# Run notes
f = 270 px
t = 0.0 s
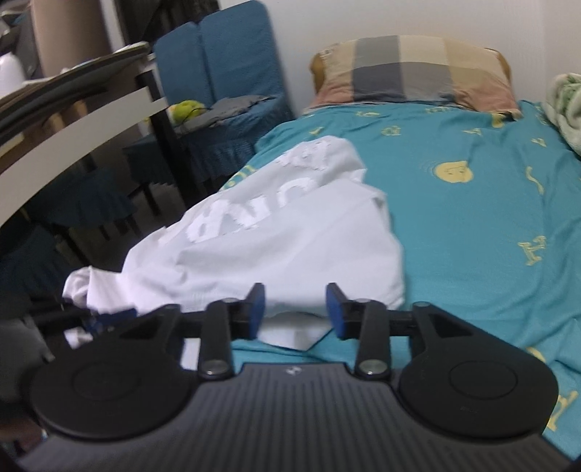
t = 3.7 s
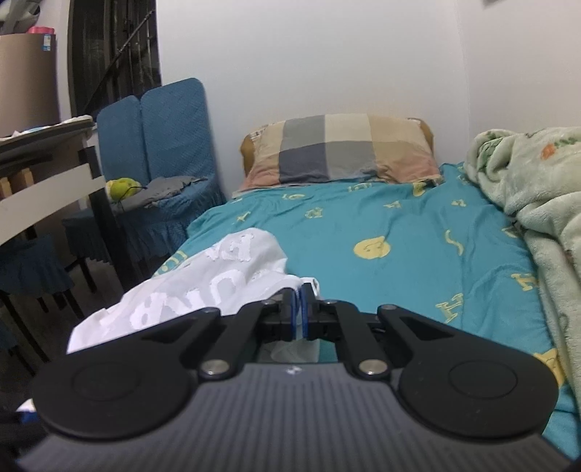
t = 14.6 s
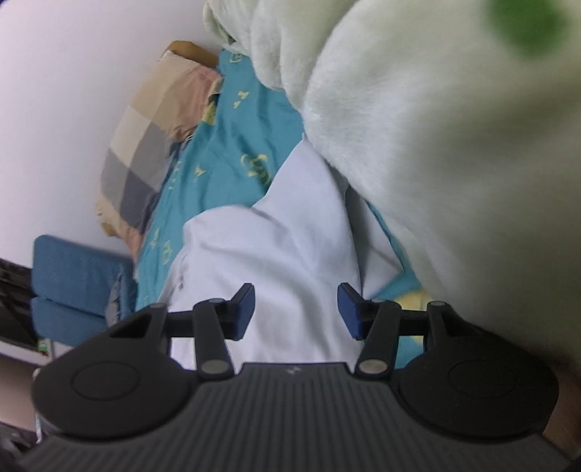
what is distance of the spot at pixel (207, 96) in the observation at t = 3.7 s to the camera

It's 117.5 cm away.

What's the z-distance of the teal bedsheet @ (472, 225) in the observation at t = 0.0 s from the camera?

Roughly 27.9 cm from the viewpoint.

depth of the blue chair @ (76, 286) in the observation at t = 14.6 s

It's about 101.6 cm away.

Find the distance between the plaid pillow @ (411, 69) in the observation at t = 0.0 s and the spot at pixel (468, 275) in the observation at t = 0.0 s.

It's about 75.9 cm.

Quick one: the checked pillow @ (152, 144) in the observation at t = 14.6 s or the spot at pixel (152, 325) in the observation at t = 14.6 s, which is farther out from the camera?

The checked pillow @ (152, 144) in the observation at t = 14.6 s is farther.

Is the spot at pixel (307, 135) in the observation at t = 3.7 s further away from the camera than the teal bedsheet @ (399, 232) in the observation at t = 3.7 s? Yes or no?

Yes.

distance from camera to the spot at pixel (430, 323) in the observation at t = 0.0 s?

7.4 cm.

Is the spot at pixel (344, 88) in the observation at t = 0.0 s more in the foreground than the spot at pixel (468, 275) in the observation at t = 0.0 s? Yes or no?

No.

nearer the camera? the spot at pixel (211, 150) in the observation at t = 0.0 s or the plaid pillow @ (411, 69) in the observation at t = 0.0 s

The plaid pillow @ (411, 69) in the observation at t = 0.0 s is nearer the lens.

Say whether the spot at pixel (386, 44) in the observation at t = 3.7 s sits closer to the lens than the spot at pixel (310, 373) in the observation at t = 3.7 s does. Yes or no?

No.

